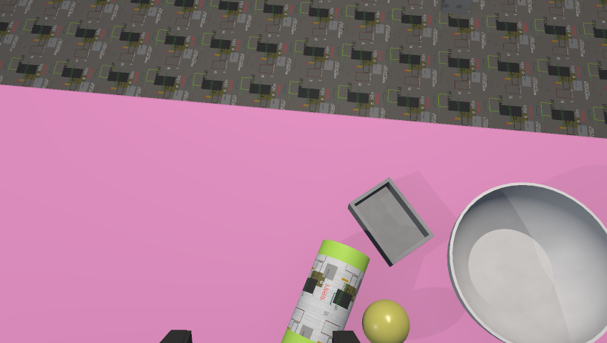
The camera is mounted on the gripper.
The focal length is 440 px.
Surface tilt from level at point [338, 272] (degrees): 1 degree
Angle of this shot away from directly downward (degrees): 19 degrees
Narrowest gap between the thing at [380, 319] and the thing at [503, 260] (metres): 0.047 m
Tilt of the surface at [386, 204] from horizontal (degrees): 0 degrees
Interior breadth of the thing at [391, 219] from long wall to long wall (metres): 0.043 m
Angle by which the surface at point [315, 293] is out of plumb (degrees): 61 degrees
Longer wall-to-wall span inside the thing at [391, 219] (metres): 0.066 m
